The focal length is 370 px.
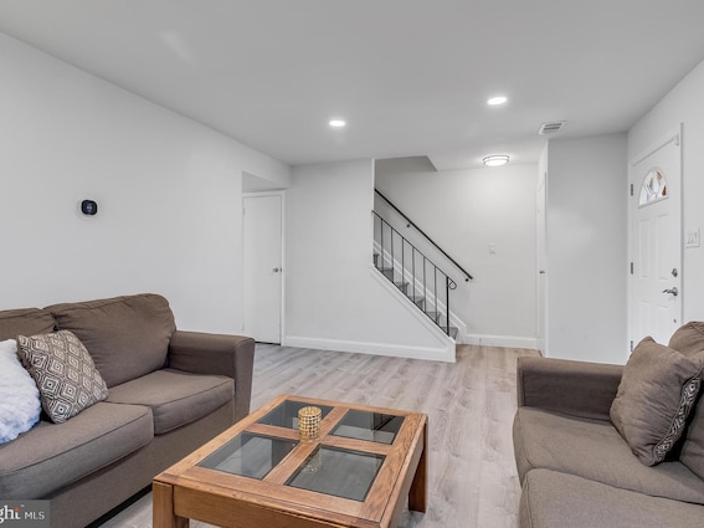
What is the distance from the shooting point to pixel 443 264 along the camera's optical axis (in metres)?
5.31

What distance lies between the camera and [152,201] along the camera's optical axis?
3029 mm

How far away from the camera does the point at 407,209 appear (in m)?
5.48

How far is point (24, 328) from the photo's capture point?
192 centimetres

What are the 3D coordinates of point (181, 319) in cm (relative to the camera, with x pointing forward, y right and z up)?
(331, -151, -50)

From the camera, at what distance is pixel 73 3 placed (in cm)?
186

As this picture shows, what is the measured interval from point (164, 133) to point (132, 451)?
250 centimetres

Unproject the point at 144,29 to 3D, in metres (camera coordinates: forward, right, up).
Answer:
(2.05, -1.14, 1.30)

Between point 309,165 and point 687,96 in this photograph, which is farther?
point 309,165

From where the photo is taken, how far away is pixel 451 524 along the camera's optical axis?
165 cm

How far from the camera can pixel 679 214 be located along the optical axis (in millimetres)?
2514

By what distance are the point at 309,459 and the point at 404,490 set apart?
38 cm

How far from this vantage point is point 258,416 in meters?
1.76

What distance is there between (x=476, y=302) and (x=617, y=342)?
183 cm

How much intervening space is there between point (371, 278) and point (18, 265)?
334 centimetres

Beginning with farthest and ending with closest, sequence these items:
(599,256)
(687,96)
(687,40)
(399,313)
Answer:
1. (399,313)
2. (599,256)
3. (687,96)
4. (687,40)

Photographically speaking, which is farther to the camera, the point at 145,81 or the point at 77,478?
the point at 145,81

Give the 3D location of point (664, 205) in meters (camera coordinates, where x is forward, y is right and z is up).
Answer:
(2.76, 2.41, 0.45)

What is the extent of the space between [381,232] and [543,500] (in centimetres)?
471

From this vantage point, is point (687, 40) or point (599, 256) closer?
point (687, 40)

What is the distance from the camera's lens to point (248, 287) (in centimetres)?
537

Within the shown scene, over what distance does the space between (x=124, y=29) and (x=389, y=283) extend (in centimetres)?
345

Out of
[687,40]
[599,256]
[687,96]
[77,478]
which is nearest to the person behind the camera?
[77,478]
